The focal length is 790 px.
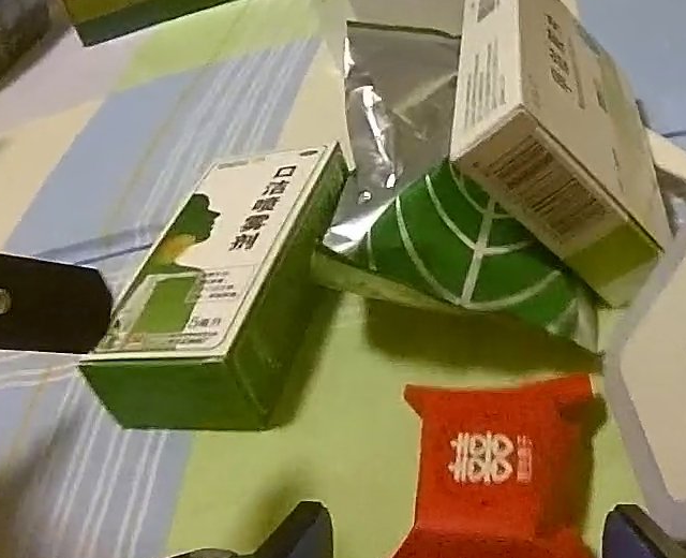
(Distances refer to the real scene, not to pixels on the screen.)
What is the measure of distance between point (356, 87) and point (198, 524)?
7.00 inches

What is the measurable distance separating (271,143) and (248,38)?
0.489 ft

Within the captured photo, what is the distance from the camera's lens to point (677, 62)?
32.2 centimetres

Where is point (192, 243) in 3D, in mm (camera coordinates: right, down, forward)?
(-51, -12, 267)

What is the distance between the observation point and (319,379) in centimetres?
24.1

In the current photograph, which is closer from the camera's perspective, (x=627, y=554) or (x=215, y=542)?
(x=627, y=554)

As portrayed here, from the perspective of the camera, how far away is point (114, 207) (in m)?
0.368

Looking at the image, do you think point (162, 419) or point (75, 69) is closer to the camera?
point (162, 419)

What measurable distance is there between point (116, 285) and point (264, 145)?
3.86 inches

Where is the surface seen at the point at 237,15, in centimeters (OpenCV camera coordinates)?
(-7.6, -17.9, 52.6)

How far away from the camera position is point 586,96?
0.230 metres

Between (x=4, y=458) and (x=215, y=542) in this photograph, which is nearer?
(x=215, y=542)

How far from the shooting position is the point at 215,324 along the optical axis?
227 millimetres

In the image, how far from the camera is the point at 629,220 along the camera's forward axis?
20.5 centimetres

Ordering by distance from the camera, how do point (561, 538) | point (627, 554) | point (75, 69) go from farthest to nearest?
1. point (75, 69)
2. point (561, 538)
3. point (627, 554)

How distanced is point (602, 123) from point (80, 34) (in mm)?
468

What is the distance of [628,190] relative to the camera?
212mm

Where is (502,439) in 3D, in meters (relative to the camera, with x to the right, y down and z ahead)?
(0.035, 0.036, 0.173)

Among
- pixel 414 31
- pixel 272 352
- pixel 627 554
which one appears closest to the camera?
pixel 627 554

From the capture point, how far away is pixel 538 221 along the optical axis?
21.0cm

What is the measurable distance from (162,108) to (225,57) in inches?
2.27

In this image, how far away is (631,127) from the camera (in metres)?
0.247

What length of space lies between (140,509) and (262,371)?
0.054 meters
